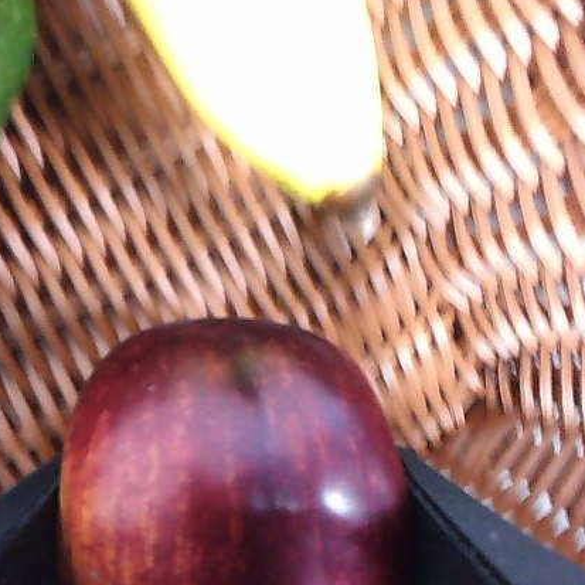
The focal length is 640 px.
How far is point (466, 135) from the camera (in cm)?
13.0
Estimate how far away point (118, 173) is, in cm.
14.5
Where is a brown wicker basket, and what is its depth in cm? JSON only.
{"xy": [500, 279], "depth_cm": 13.9}
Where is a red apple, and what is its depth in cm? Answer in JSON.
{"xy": [237, 519], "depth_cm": 8.0}
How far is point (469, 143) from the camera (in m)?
0.130
